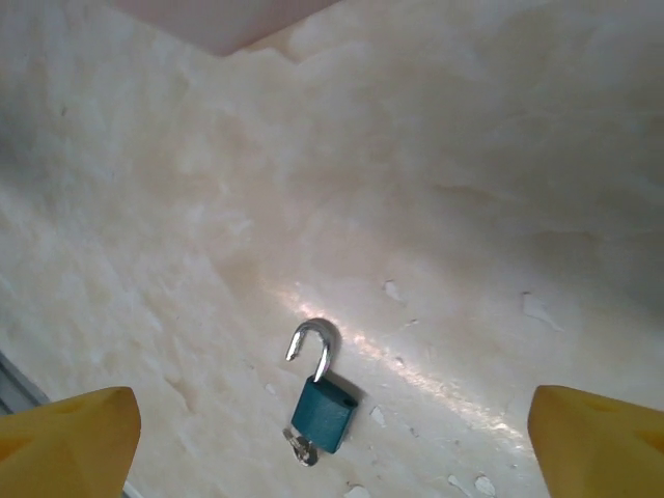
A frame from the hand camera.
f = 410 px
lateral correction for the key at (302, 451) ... left
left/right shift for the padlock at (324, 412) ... left by 0.4 centimeters
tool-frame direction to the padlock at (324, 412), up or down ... down
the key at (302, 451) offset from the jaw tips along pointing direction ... 6.0 centimeters
